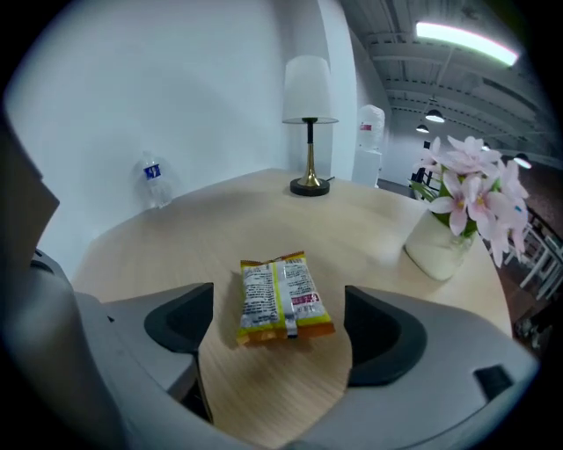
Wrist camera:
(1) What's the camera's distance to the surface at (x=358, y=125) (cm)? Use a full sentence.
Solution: Looking through the camera, the surface at (x=358, y=125) is about 107.0 centimetres away.
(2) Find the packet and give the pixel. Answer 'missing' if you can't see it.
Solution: (x=282, y=297)
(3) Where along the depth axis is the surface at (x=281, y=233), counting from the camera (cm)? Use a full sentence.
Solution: The distance from the camera to the surface at (x=281, y=233) is 24.4 centimetres.
